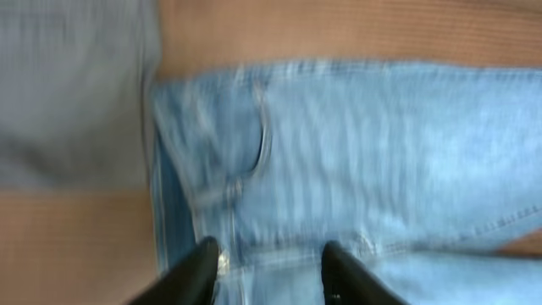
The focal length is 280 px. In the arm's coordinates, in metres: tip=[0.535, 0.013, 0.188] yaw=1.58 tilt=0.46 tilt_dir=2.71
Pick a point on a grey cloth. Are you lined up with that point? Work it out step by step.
Grey cloth: at (80, 45)
Going straight down, the gripper lands at: (232, 177)
Error right in the picture ≈ -0.140 m
Error up in the picture ≈ 0.125 m
Picture right, in the arm's axes = (cos(yaw), sin(yaw)) = (cos(1.58), sin(1.58)) = (-0.009, 1.000)
Picture up, in the arm's axes = (-sin(yaw), cos(yaw)) = (-1.000, -0.009)
Move = error right × picture right + error up × picture up = -0.140 × (-0.009, 1.000) + 0.125 × (-1.000, -0.009) = (-0.124, -0.141) m
New position = tip + move = (0.535, 0.013) + (-0.124, -0.141) = (0.411, -0.128) m
Length of the move = √((-0.124)² + (-0.141)²) = 0.188 m
Lined up (within 0.02 m)? 0.188 ≥ 0.02, so no
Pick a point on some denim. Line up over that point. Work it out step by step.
Denim: at (371, 155)
Going straight down, the gripper lands at: (232, 177)
Error right in the picture ≈ 0.159 m
Error up in the picture ≈ 0.024 m
Picture right, in the arm's axes = (cos(yaw), sin(yaw)) = (cos(1.58), sin(1.58)) = (-0.009, 1.000)
Picture up, in the arm's axes = (-sin(yaw), cos(yaw)) = (-1.000, -0.009)
Move = error right × picture right + error up × picture up = 0.159 × (-0.009, 1.000) + 0.024 × (-1.000, -0.009) = (-0.025, 0.159) m
New position = tip + move = (0.535, 0.013) + (-0.025, 0.159) = (0.510, 0.172) m
Length of the move = √((-0.025)² + 0.159²) = 0.161 m
Lined up before moving (within 0.02 m)? 0.161 ≥ 0.02, so no
